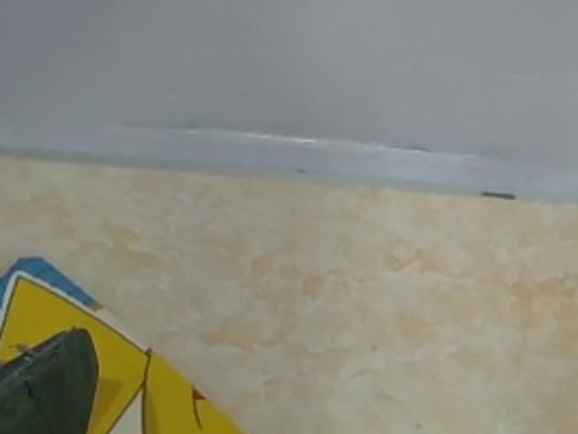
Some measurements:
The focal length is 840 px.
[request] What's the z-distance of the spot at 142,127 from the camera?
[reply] I'd say 0.630 m.
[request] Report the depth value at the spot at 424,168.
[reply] 0.639 m, roughly.
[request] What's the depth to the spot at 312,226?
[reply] Approximately 0.599 m.
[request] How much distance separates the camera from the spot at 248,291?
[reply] It's about 0.563 m away.
